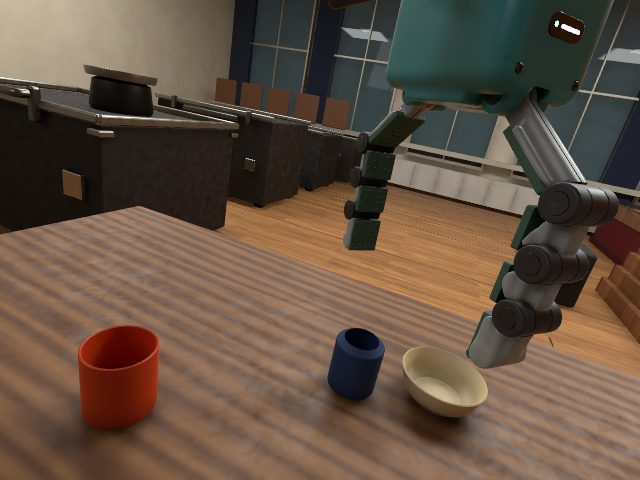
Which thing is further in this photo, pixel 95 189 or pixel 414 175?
pixel 414 175

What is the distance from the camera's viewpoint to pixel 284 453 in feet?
1.526

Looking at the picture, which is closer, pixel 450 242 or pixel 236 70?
pixel 450 242

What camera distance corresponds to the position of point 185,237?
3.457 ft

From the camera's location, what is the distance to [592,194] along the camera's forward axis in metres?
0.122

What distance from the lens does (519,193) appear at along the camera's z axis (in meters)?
5.963

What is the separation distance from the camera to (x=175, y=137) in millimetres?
2276

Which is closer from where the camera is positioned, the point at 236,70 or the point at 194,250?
the point at 194,250

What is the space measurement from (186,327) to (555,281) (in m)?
0.649

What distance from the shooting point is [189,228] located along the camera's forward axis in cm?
112.5

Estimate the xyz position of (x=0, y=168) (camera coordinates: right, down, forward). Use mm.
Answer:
(-1951, -437, 2187)

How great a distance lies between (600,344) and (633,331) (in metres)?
0.473

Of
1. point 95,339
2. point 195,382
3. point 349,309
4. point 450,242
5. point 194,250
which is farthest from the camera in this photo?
point 450,242

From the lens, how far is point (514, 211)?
606.0 centimetres

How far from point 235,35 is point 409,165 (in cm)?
439.3

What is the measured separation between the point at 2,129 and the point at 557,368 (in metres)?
2.852

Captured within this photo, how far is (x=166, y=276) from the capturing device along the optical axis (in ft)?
2.711

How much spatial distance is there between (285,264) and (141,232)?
1.400 feet

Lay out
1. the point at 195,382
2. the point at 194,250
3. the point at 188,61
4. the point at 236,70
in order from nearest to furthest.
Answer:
the point at 195,382, the point at 194,250, the point at 188,61, the point at 236,70

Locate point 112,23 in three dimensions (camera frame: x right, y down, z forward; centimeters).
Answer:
(-288.4, -300.9, 497.8)

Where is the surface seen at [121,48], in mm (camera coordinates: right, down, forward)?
(-2882, -2781, 5201)

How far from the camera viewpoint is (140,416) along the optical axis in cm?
46.4

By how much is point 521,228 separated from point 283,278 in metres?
0.811
